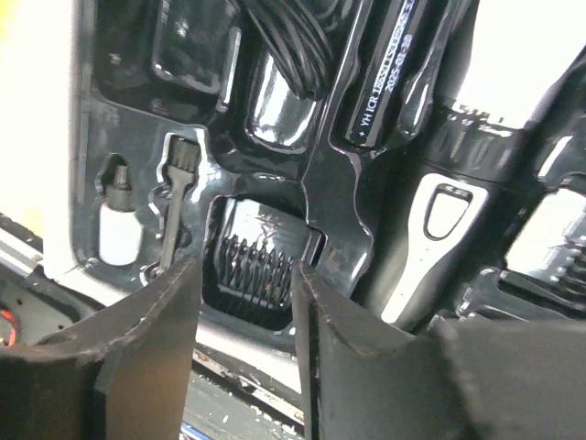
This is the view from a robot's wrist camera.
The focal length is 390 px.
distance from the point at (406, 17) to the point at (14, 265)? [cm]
They're about 31.8 centimetres apart.
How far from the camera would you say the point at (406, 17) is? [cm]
I'd say 13.1 centimetres.
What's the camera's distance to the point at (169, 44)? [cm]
18.7 centimetres or so.
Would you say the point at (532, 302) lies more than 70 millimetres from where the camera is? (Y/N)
Y
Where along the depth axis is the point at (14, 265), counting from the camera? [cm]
Looks like 29.0 centimetres.
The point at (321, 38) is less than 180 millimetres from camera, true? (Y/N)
Y
